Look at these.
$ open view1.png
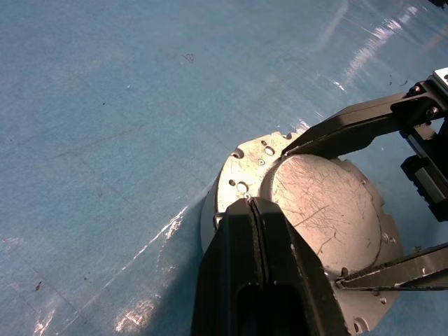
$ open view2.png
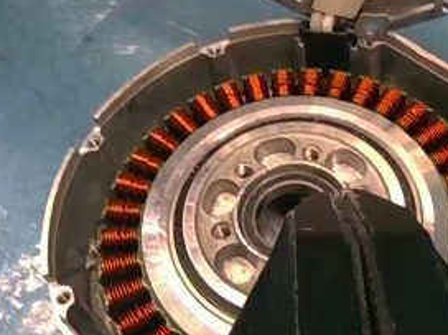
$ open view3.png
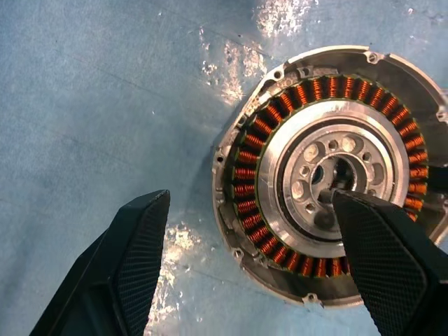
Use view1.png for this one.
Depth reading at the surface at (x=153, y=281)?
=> Approximately 12.7 cm.
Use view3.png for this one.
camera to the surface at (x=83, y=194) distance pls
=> Approximately 12.6 cm.
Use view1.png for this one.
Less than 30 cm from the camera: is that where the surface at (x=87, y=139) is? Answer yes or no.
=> Yes.
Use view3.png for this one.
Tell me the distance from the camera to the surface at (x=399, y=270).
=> Approximately 6.5 cm.
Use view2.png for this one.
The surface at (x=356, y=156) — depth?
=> Approximately 13.1 cm.
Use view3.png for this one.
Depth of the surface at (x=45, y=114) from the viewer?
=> Approximately 11.9 cm.
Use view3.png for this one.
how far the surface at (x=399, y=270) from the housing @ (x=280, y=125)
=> Approximately 6.0 cm.
